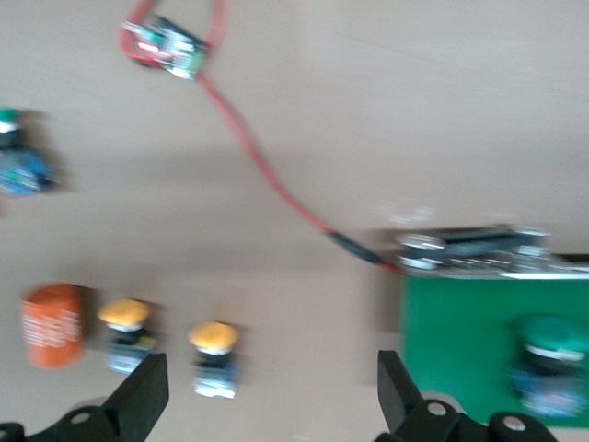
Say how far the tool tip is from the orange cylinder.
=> The fingertips are 32.0 cm from the orange cylinder.
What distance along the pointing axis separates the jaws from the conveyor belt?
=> Estimated 13.3 cm.
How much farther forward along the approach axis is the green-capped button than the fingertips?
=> I'd say 12.9 cm.
